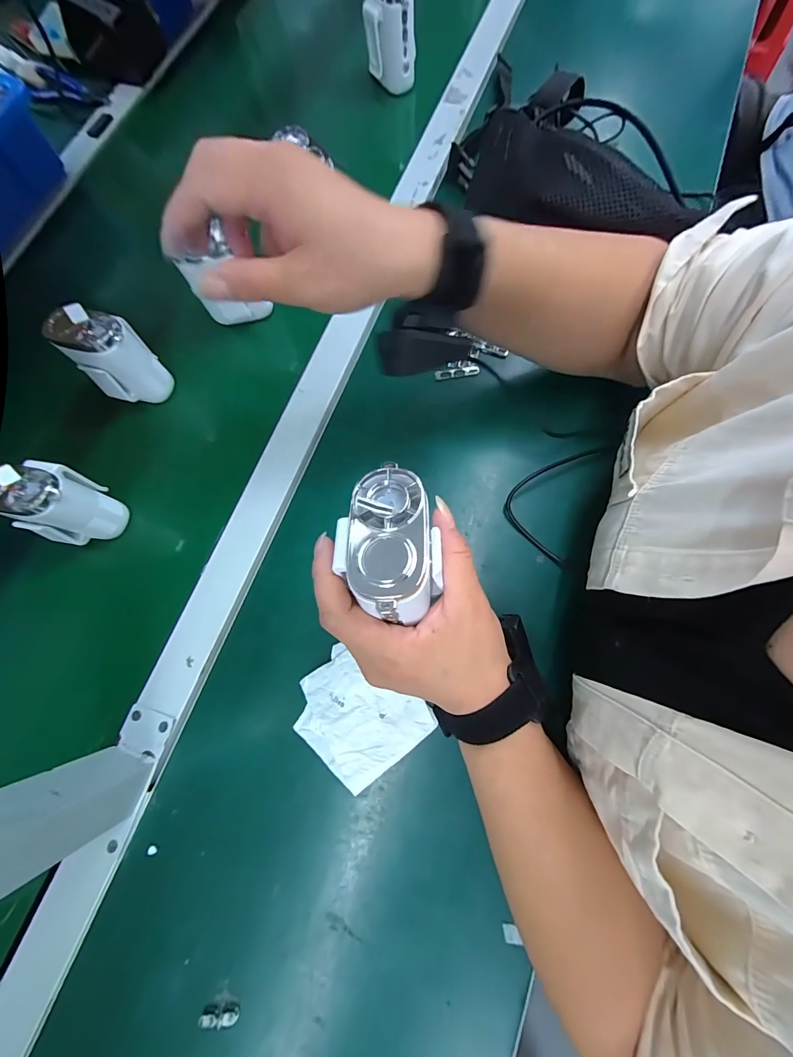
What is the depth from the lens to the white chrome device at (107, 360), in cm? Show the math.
Opposite edges: (61, 307), (163, 402)
Real span across the line of sight ≈ 12.9 cm
Span in the image = sqrt((163 - 61)^2 + (402 - 307)^2) = 139 px
Focal length ≈ 380 px
Depth = focal length * real span / span in the image = 380 * 12.9 / 139 = 35.3 cm
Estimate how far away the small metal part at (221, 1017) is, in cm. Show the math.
Opposite edges: (198, 1020), (240, 1012)
Real span across the line of sight ≈ 2.8 cm
Span in the image = sqrt((240 - 198)^2 + (1020 - 1012)^2) = 43 px
Depth = focal length * real span / span in the image = 380 * 2.8 / 43 = 24.7 cm
